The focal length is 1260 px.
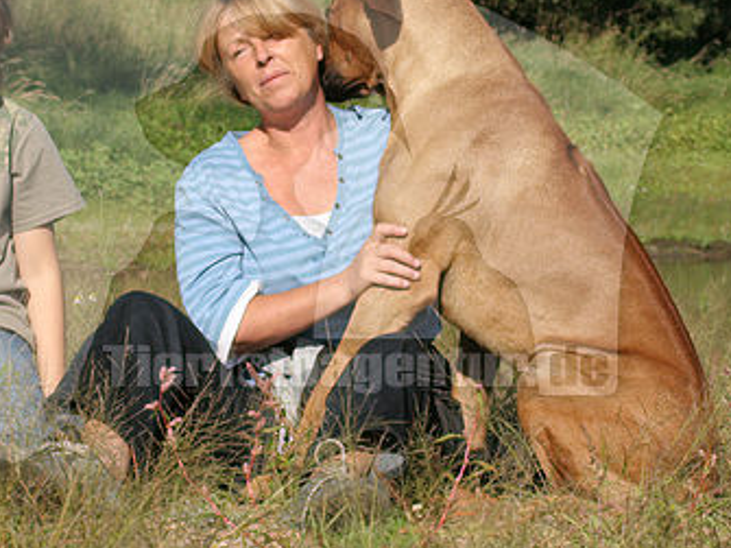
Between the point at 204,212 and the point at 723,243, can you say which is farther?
the point at 723,243

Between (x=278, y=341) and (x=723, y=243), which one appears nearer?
(x=278, y=341)

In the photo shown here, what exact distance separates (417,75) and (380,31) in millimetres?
140

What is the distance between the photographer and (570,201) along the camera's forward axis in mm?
2931

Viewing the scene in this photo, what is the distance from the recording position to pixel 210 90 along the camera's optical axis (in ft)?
10.9

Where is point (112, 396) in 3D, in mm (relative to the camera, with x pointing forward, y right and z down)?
(3059, -621, 301)

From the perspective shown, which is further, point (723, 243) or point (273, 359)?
point (723, 243)

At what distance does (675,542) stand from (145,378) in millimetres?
1277

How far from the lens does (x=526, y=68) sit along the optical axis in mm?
3731

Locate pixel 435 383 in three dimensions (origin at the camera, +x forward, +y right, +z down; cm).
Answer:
(320, 17, 27)

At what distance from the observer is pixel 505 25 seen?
12.1 ft

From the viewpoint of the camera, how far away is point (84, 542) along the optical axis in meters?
2.55

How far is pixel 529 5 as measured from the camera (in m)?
12.5

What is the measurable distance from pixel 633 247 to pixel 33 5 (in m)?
1.70

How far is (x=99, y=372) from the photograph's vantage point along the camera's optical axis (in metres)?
3.06

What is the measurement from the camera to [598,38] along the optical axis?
504 inches

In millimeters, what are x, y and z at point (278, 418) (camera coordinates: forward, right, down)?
(3052, -212, 349)

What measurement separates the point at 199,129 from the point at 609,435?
259 cm

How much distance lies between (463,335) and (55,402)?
105 centimetres

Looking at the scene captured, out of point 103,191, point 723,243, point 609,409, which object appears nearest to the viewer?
point 609,409

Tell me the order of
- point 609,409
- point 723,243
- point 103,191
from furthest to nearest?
point 723,243 → point 103,191 → point 609,409

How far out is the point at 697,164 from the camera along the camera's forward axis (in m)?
12.2

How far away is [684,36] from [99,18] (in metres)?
10.8
